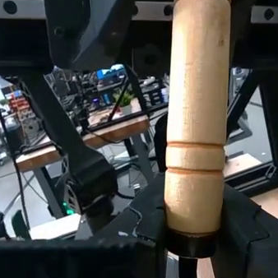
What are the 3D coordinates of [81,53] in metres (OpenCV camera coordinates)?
(-0.026, -0.040, 0.128)

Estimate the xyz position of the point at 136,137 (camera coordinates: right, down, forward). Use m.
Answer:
(-0.013, -0.007, 1.609)

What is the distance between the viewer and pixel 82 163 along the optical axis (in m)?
0.46

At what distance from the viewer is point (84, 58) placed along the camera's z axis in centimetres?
13.0

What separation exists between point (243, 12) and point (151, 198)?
0.235 ft

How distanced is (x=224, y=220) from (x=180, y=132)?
0.03 m

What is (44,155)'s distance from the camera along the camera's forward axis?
148.7 cm

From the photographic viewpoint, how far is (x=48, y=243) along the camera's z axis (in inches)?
1.45

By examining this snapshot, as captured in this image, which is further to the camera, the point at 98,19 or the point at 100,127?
the point at 100,127

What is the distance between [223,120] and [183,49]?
23mm

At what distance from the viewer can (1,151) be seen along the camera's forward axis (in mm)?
5398

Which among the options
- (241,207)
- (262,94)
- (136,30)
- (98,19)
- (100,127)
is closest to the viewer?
(241,207)

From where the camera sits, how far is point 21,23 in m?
0.15

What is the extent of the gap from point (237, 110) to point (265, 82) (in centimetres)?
6.6

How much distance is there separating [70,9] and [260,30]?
11.1 cm

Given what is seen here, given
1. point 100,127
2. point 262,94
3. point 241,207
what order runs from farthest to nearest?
point 100,127 → point 262,94 → point 241,207

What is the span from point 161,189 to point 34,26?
0.12 meters

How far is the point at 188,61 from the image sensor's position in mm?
74

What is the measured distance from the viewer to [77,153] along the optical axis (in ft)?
1.51

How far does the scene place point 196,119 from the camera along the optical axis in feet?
0.24

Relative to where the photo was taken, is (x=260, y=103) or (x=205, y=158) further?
(x=260, y=103)

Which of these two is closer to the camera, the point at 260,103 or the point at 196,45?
the point at 196,45

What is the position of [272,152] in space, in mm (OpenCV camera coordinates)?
(248, 25, 471)
